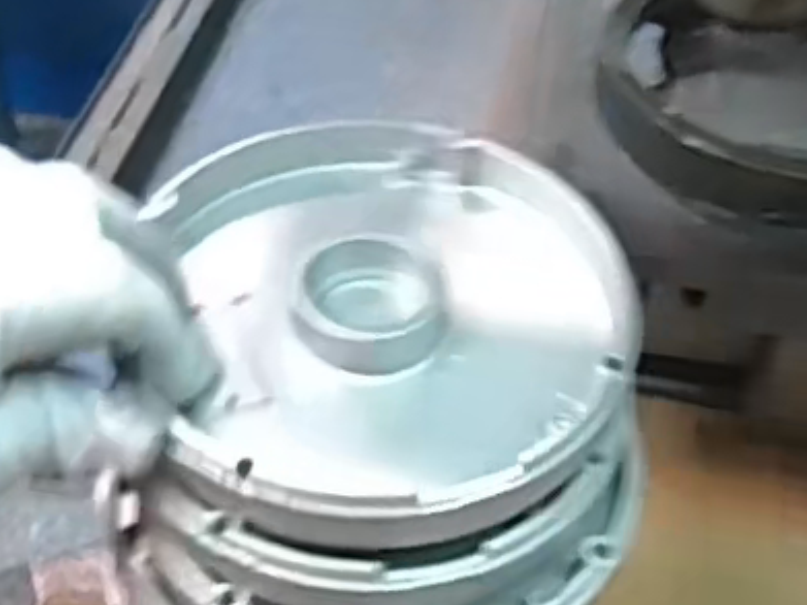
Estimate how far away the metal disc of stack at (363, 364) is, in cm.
32.7
